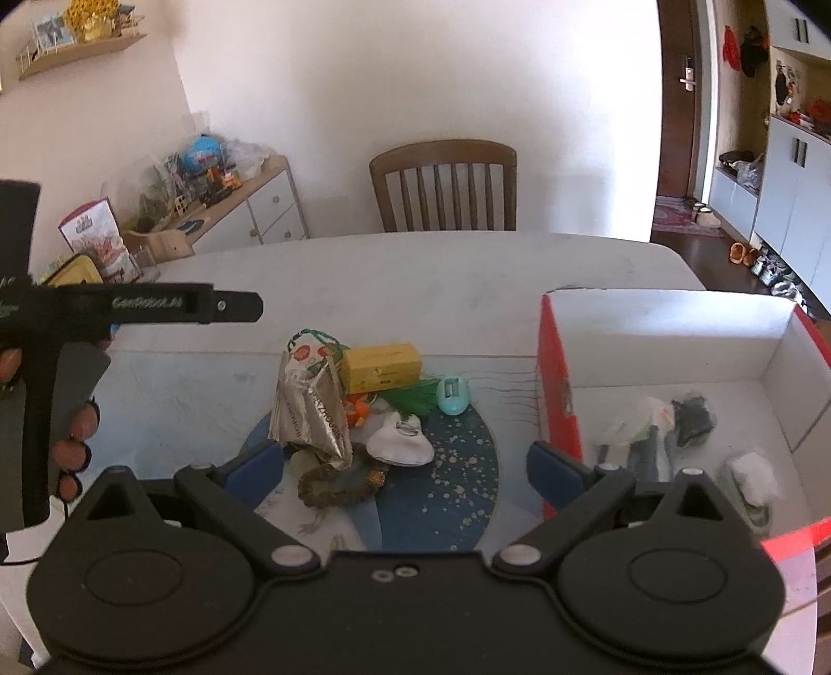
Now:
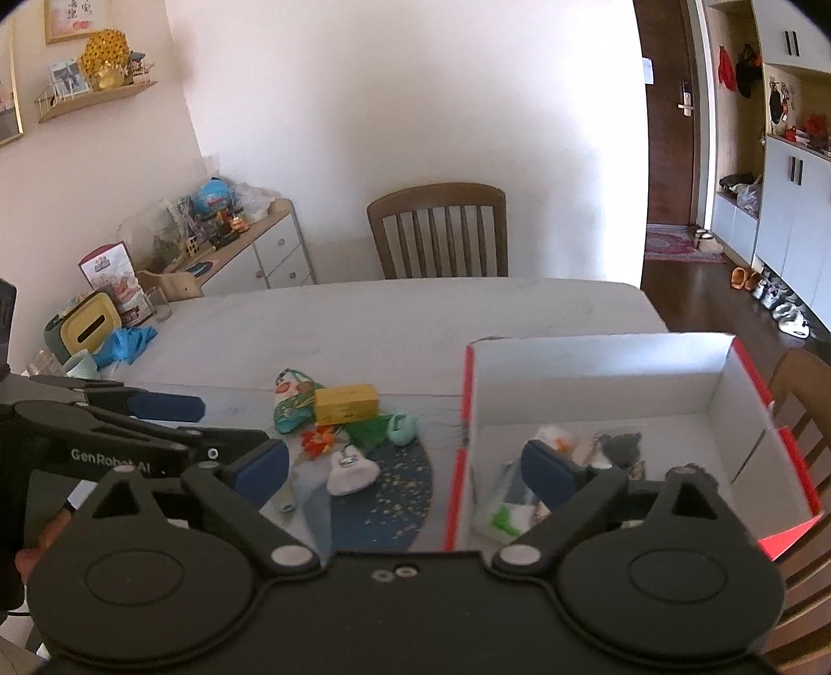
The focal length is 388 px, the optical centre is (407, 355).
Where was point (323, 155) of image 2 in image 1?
[322, 109]
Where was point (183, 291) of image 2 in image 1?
[172, 250]
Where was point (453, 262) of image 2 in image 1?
[458, 221]
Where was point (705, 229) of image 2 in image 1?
[703, 203]
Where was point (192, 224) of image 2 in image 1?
[180, 183]
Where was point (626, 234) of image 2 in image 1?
[636, 201]
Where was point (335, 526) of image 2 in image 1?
[384, 516]
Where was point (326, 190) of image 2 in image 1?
[324, 146]
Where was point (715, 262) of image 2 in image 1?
[713, 236]
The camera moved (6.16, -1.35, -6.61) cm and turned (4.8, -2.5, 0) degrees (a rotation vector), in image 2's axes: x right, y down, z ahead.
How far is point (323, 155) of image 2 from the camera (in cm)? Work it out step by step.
Same point in image 1: (322, 109)
Lens distortion: too large to triangulate
Estimated depth ≈ 117.9 cm
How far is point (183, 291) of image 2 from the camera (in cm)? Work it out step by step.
Same point in image 1: (172, 250)
Lens distortion: too large to triangulate
Estimated depth ≈ 87.1 cm
